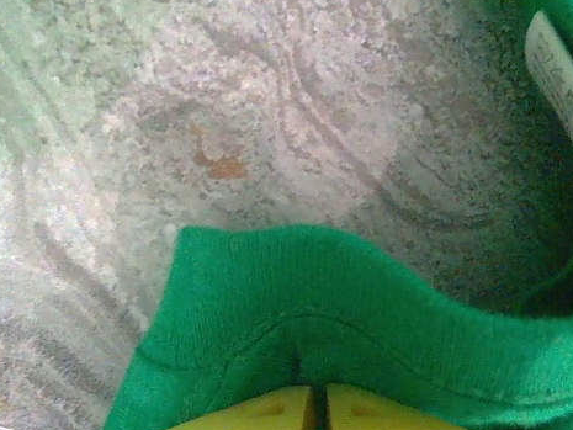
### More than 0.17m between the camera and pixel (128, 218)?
no

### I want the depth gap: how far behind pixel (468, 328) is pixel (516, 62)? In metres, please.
The gap is 0.022m.

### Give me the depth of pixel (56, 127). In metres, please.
Somewhere near 0.080m.

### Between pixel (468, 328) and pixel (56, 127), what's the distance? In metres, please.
~0.073m

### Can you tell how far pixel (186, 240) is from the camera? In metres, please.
I'd say 0.084m.

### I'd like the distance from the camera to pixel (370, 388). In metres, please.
The camera is 0.082m from pixel (370, 388).

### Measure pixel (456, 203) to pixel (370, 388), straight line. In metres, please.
~0.040m

